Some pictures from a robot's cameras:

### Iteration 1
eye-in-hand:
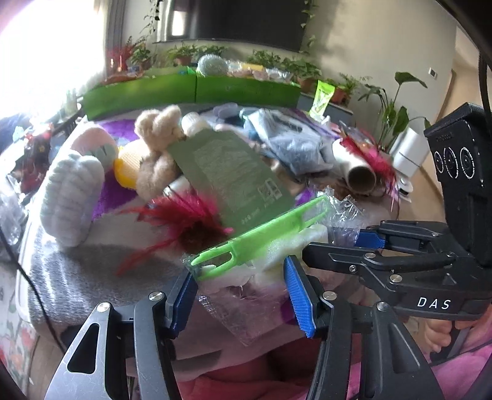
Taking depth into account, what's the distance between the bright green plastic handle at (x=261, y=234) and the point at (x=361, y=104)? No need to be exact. 176 centimeters
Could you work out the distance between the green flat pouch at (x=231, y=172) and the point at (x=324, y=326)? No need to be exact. 13 centimeters
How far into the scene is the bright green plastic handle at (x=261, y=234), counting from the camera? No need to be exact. 12 centimeters
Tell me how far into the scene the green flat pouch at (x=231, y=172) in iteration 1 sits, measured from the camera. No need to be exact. 16 centimeters
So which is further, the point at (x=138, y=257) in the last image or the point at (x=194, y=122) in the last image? the point at (x=194, y=122) in the last image

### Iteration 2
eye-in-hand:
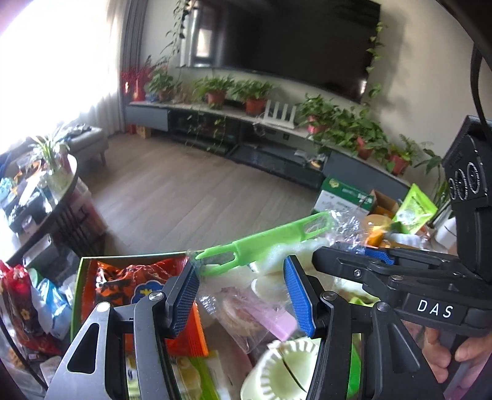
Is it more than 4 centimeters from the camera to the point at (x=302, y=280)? yes
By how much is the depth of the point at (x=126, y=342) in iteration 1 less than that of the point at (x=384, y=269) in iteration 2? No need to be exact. 3 centimeters
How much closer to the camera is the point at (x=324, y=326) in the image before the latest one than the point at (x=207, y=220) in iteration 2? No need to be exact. 99 centimeters
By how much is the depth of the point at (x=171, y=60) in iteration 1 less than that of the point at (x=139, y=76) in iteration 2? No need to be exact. 22 centimeters
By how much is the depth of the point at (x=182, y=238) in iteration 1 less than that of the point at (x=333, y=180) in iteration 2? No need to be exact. 99 centimeters
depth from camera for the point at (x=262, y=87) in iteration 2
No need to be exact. 116 centimeters
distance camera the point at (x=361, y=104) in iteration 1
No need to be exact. 123 centimeters
